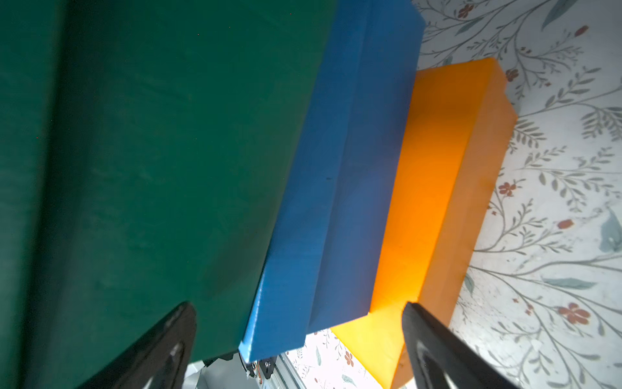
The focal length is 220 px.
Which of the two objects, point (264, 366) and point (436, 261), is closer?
point (436, 261)

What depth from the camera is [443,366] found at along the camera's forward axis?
78 millimetres

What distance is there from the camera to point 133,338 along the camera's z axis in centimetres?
9.4

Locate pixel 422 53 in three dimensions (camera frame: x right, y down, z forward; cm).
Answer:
(17.5, -18.6, 31.6)

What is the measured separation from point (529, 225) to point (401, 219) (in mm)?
134

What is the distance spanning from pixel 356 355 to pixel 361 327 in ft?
0.080

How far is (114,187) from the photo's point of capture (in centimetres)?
7.7

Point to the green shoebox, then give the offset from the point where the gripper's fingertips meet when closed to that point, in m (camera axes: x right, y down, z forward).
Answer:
[151,151], offset (-0.056, -0.064, -0.016)

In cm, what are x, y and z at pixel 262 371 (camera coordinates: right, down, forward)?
(-8.8, 38.2, 49.5)

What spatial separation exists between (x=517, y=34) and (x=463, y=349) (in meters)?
0.318

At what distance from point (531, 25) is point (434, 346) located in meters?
0.322

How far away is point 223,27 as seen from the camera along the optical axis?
81 millimetres

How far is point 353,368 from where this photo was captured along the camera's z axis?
332 mm

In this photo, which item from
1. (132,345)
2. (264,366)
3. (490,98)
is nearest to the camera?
(132,345)

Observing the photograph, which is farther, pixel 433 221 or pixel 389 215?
pixel 389 215

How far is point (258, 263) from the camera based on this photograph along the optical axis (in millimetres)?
118

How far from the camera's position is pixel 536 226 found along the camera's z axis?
204mm

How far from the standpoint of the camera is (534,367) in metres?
0.193
